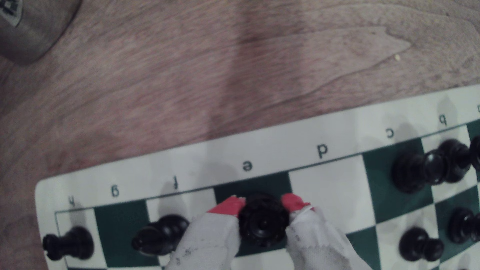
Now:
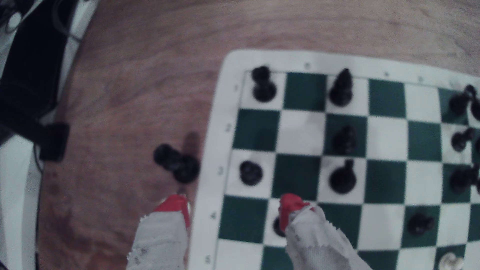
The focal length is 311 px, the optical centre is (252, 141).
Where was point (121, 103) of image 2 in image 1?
out of view
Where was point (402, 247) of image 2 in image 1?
out of view
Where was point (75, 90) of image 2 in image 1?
out of view
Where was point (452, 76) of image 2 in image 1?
[391, 114]
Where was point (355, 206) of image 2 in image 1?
out of view
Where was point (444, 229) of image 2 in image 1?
out of view
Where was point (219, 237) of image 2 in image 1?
out of view
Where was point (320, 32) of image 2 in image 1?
[124, 115]
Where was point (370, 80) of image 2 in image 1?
[216, 189]
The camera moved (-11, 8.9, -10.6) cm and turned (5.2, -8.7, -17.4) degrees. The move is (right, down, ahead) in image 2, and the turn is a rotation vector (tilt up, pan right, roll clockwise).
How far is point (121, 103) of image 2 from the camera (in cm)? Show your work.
In image 1: out of view, so can't triangulate
Depth ≈ 29.6 cm
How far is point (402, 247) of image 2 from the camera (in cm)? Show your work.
In image 1: out of view, so can't triangulate
Depth ≈ 20.6 cm
